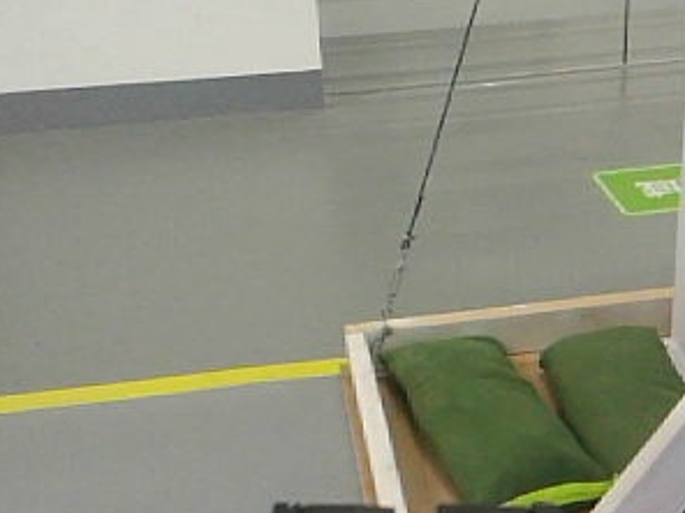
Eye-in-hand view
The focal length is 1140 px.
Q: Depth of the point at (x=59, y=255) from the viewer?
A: 2.45m.
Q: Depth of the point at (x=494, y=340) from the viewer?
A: 1.85m.
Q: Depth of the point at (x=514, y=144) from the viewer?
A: 2.86m.
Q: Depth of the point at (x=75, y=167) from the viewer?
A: 2.92m.
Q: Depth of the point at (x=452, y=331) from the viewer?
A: 1.87m.
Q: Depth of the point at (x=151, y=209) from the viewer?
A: 2.64m.
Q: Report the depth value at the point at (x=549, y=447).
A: 1.50m.
